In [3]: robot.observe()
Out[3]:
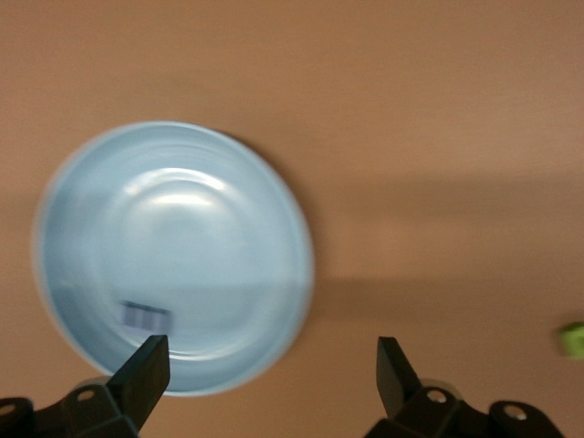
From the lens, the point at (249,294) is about 269 millimetres away.
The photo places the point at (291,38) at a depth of 248 millimetres.
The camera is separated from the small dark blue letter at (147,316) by 273 millimetres.
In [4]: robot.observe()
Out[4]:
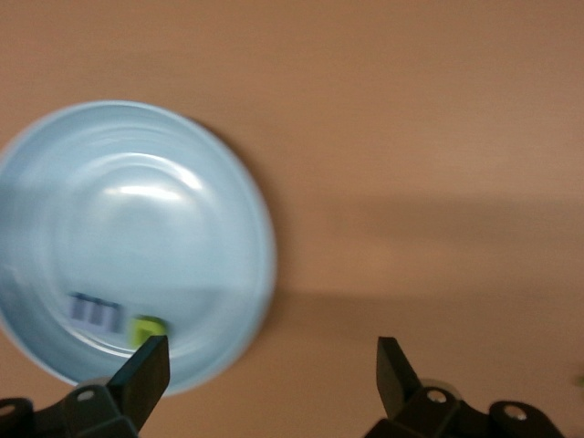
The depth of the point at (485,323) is 256 millimetres.
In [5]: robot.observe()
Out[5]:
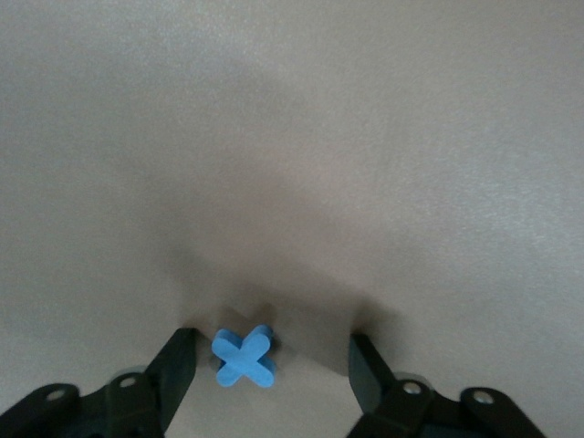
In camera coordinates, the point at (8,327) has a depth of 154 millimetres.
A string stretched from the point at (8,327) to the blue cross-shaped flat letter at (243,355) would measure 107 millimetres.
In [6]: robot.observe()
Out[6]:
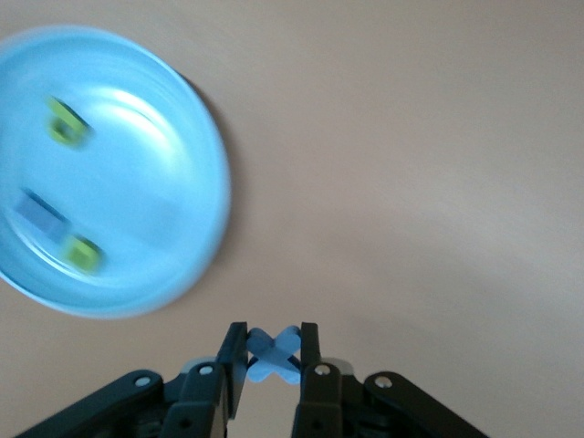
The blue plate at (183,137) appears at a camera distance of 258 millimetres.
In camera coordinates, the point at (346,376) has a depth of 124 millimetres.
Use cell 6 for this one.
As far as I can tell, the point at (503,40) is 250 millimetres from the camera.
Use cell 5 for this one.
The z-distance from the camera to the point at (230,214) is 138 millimetres.
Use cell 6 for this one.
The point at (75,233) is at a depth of 275 millimetres.
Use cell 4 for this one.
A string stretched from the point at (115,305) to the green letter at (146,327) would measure 29 millimetres.
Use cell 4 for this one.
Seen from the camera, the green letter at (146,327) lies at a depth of 253 millimetres.
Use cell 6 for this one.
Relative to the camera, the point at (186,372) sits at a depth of 124 millimetres.
